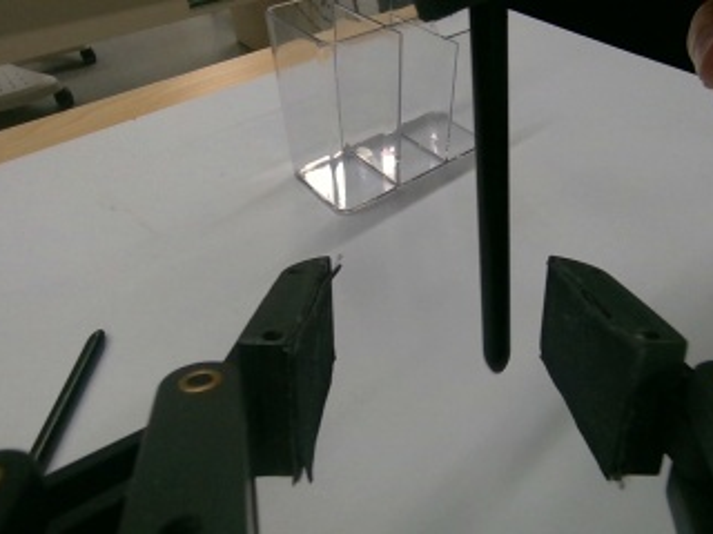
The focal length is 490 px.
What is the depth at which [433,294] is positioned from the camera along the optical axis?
24.2 cm

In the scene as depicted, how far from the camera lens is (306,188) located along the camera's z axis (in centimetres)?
30.8

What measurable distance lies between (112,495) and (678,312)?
24.7cm

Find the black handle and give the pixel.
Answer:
[491,190]

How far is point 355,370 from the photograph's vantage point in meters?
0.214

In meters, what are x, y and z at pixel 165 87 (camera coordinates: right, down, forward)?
(-0.174, -0.165, 0.456)

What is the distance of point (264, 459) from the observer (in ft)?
0.257

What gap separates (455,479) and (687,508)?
0.418 feet

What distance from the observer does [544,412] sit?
0.194 metres

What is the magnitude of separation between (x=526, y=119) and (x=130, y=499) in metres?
0.365

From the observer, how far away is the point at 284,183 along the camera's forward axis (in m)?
0.313

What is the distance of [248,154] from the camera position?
0.337 meters

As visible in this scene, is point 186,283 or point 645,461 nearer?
point 645,461

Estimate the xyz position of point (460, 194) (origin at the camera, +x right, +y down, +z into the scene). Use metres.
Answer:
(0.064, -0.045, 0.296)

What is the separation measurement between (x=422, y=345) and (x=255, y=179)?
0.538 feet

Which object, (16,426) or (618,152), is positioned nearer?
(16,426)

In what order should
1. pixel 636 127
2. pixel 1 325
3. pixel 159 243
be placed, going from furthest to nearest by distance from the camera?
pixel 636 127 → pixel 159 243 → pixel 1 325

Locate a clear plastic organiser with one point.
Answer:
(364, 105)

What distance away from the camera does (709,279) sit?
0.238 metres
